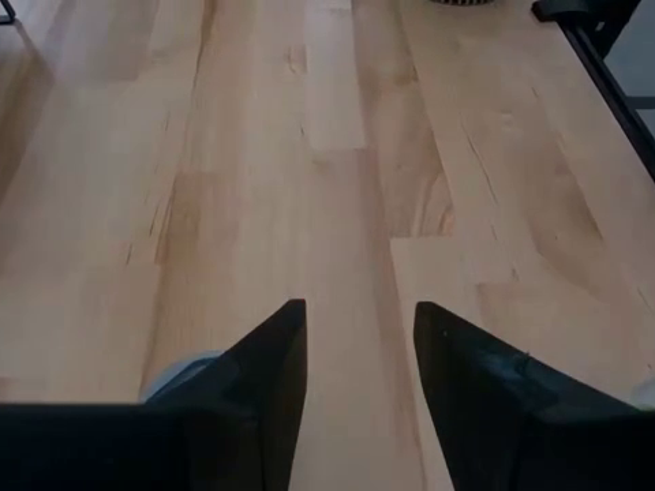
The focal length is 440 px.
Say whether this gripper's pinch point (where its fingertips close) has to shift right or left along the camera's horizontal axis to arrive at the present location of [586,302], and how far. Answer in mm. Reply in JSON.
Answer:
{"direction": "right", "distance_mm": 141}

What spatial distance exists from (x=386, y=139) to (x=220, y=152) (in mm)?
122

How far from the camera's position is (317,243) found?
0.28 meters

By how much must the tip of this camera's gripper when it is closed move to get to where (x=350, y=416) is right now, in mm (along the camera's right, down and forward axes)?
(1, 65, 109)

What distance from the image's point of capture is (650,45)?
176.9 cm

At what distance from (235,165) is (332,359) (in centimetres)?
15.4

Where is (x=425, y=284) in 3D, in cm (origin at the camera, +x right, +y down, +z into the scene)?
(5.8, 2.3, 26.1)

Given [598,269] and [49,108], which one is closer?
[598,269]

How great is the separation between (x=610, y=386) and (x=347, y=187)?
19.1 cm

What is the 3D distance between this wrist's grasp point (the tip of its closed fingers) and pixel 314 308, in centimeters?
14.3

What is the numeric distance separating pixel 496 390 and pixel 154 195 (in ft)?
0.89

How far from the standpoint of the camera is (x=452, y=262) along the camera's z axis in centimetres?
27.0

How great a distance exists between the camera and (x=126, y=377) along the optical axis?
226 millimetres

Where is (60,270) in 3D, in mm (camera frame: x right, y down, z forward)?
(-158, 15, 259)

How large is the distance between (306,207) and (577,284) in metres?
0.17

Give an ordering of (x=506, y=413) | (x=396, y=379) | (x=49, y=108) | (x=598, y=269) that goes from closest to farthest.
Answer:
1. (x=506, y=413)
2. (x=396, y=379)
3. (x=598, y=269)
4. (x=49, y=108)

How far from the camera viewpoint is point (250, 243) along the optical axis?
10.80 inches

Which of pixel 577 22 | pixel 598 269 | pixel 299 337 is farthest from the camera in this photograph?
pixel 577 22

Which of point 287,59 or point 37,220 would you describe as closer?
point 37,220

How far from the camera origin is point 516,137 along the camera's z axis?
0.33 metres

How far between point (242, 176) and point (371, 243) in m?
0.10

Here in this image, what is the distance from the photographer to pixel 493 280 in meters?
0.26

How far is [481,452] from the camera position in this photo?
0.07 m

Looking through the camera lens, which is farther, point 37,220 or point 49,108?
point 49,108

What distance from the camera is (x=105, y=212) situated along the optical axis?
28.5cm

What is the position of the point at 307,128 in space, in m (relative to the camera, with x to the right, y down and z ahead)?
(-0.015, -0.088, 0.333)

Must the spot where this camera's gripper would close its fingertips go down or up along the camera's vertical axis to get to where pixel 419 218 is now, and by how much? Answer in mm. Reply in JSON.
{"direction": "up", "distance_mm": 38}
